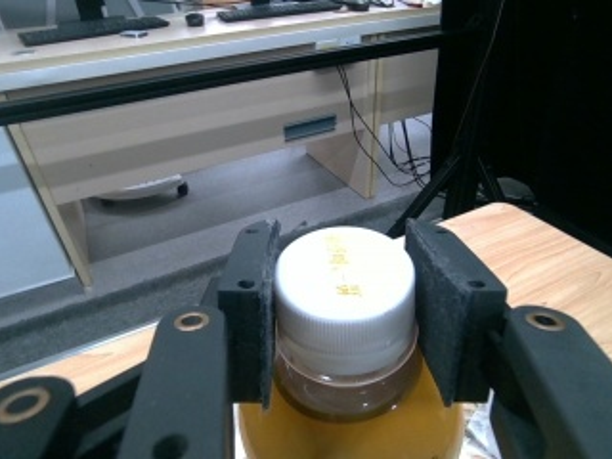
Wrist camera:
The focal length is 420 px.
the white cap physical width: 1.1 inches.
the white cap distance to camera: 3.5 inches.
